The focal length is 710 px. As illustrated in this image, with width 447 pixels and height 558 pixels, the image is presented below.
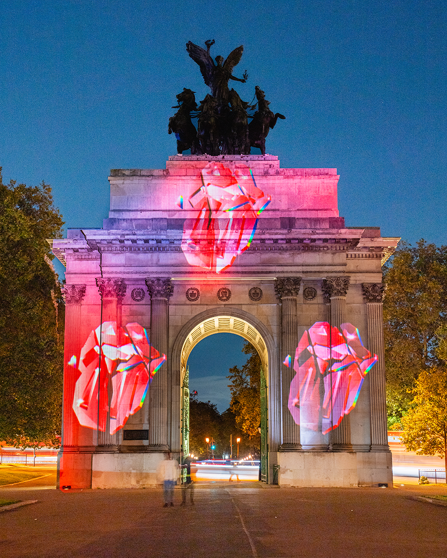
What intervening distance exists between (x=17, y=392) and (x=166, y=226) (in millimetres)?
10442

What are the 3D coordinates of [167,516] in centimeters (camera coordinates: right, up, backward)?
(-156, -668, -1998)

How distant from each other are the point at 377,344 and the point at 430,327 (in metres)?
20.0

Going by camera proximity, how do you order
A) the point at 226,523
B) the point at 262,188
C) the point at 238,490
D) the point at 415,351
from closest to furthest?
1. the point at 226,523
2. the point at 238,490
3. the point at 262,188
4. the point at 415,351

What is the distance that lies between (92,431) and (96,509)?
1179 cm

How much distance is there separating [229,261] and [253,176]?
4.90 meters

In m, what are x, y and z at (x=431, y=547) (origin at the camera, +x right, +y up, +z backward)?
(4.17, -5.39, -14.28)

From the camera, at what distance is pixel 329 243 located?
3450cm

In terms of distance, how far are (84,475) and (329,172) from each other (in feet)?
63.3

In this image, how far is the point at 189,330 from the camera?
1372 inches

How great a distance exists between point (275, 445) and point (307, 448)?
1.57 metres

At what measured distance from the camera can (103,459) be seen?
1295 inches

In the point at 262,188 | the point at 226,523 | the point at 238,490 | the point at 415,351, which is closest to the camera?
the point at 226,523

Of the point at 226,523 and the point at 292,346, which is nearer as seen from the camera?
the point at 226,523

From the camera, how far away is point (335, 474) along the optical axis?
32573 mm

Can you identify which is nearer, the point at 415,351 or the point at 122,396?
the point at 122,396

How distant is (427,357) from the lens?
175 feet

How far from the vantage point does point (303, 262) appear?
3477cm

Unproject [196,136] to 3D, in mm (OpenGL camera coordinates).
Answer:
(-1458, 7748, -38836)

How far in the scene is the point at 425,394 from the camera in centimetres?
4379

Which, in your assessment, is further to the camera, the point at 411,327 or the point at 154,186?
the point at 411,327

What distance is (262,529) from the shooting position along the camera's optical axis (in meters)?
17.0

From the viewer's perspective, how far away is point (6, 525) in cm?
1844
